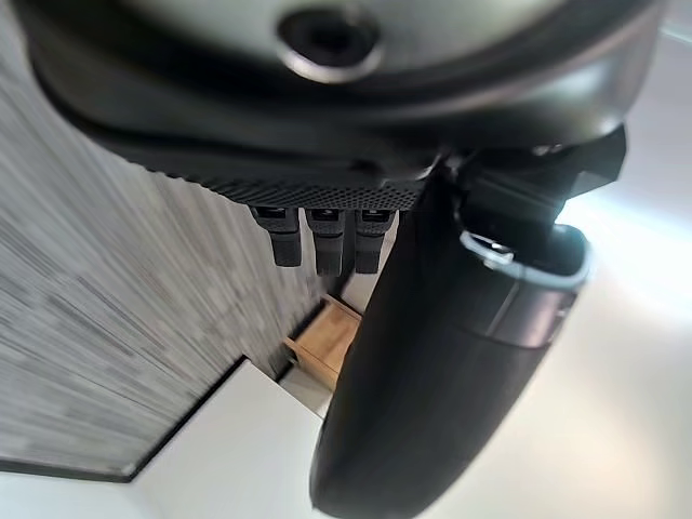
How much farther from the viewer is pixel (x=355, y=374) than pixel (x=514, y=132)? In centimeters, please. 2.6 cm behind.
how far away is pixel (x=323, y=56) from the camera in this shot
In centimeters, please. The camera is 5.1 cm from pixel (x=323, y=56).
Now find how far pixel (x=355, y=374) is from pixel (x=560, y=303). In centimeters, please. Estimated: 4.8 cm.
camera to pixel (x=560, y=303) distance pls
In centimeters, please. Its depth is about 6.2 cm.
How far is pixel (x=400, y=235) from where the picture was taken? In centimeters, please. Somewhere near 7.4 cm.
What's the z-distance of pixel (x=515, y=281) from the camera? In centimeters, please. 6.0 cm from the camera.
Give the depth of pixel (x=348, y=168) relative to the camera. In centimeters, please. Roughly 6.7 cm.
